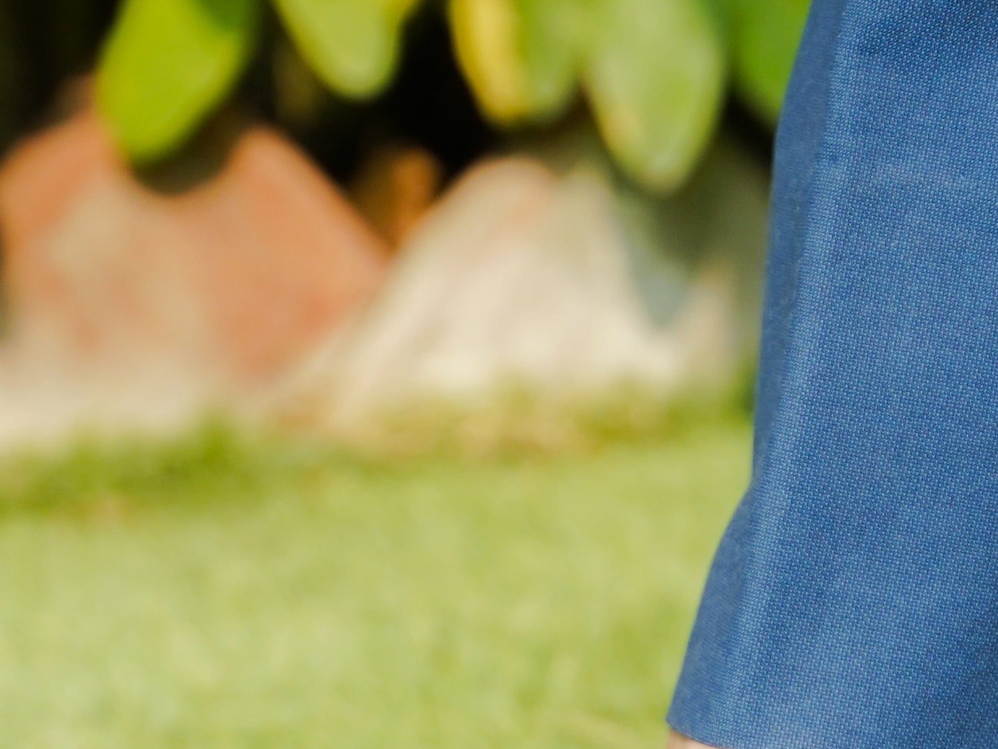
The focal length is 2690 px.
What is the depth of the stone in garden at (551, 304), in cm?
208.0
